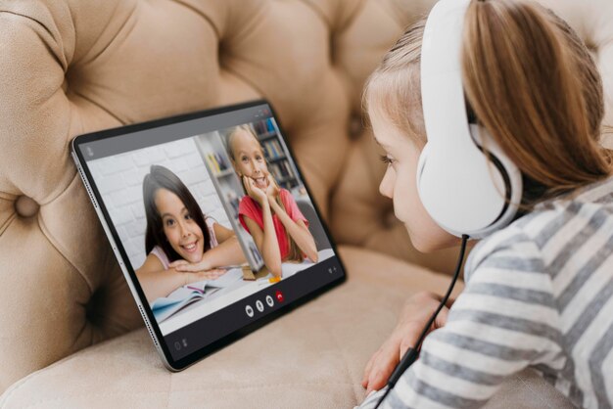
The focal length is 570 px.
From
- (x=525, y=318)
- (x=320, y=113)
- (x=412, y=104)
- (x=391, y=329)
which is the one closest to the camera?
(x=525, y=318)

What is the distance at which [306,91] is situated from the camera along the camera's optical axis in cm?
91

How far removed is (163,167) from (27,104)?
160 millimetres

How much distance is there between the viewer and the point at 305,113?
0.92 m

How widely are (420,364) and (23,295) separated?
42 cm

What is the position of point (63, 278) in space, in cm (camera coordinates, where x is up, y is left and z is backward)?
(-8, 27, -64)

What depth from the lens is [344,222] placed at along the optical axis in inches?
38.9

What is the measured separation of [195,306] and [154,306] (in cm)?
5

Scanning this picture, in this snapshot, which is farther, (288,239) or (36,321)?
(288,239)

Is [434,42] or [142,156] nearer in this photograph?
[434,42]

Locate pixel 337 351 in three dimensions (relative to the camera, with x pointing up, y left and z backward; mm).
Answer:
(-168, -35, -651)

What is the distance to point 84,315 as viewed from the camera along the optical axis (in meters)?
0.68

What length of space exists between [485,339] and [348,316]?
28 cm

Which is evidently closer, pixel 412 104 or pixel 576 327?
pixel 576 327

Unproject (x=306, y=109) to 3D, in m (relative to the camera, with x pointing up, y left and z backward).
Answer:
(0.15, 0.00, -0.92)

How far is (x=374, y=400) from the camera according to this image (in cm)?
54

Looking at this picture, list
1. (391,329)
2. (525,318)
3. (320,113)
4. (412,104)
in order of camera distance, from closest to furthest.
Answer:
1. (525,318)
2. (412,104)
3. (391,329)
4. (320,113)

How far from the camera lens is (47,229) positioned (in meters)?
0.63

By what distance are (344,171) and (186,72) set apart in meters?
0.35

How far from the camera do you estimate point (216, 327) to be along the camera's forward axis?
2.15 feet

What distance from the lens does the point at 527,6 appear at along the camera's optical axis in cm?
48

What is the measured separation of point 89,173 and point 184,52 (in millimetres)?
222

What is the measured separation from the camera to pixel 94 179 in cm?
62
